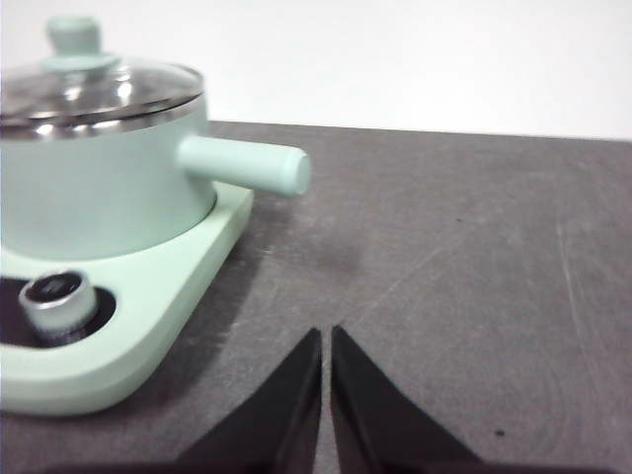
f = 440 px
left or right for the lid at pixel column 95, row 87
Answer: left
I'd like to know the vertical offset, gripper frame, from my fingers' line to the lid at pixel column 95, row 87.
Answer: up 5.8 cm
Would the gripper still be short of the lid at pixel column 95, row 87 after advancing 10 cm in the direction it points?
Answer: yes
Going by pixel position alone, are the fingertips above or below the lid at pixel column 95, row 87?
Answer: below
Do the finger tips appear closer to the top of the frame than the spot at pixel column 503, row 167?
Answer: no
